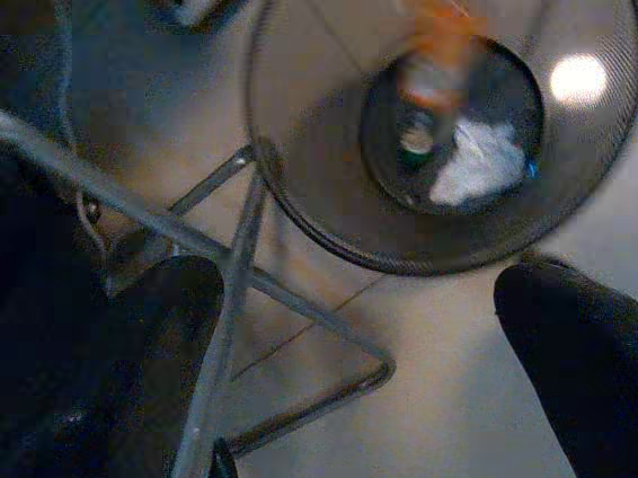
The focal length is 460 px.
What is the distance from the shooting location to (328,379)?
0.642 metres

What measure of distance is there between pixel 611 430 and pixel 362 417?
23.99 inches

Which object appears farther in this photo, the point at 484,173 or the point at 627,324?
the point at 484,173

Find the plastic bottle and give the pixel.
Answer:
[432, 88]

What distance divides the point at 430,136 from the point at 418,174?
43mm

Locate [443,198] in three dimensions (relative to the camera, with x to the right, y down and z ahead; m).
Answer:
(0.140, -0.045, 0.512)

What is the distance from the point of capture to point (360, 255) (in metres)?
0.349

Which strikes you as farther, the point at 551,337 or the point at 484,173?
the point at 484,173

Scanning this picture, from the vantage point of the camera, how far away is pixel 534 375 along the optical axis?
0.086 m

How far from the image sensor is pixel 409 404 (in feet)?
1.992

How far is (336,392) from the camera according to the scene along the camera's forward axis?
2.107ft

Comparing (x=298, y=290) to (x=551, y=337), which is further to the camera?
(x=298, y=290)

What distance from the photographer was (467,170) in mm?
498

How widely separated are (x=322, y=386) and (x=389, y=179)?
0.308 meters

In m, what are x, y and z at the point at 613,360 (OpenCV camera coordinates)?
(0.043, 0.018, 0.065)

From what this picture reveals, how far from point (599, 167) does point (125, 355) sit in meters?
0.336

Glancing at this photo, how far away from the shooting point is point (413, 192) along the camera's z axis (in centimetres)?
52.2

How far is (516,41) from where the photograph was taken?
446mm
